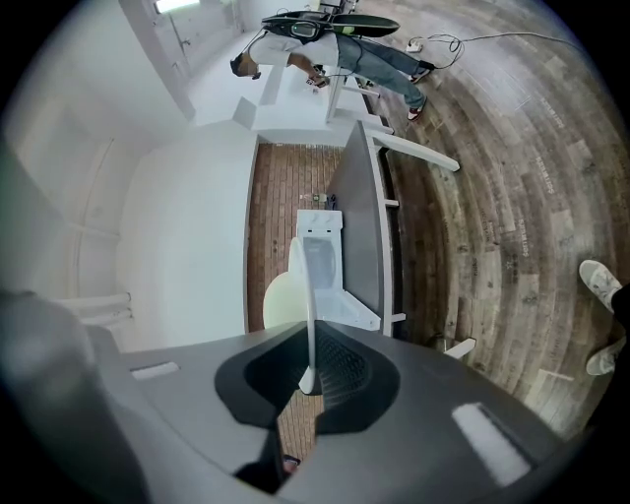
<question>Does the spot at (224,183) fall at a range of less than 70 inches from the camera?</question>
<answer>Yep</answer>
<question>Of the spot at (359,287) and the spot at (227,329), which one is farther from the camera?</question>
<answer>The spot at (227,329)</answer>
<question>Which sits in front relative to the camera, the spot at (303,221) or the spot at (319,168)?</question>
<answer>The spot at (303,221)</answer>
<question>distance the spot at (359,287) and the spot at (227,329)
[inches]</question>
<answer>42.8 inches</answer>
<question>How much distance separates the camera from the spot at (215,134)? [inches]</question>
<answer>43.1 inches</answer>
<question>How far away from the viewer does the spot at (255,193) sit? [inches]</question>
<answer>50.8 inches</answer>
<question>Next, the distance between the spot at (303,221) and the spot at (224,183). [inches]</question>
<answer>36.5 inches</answer>
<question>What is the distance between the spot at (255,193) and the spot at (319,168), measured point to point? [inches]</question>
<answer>26.5 inches</answer>
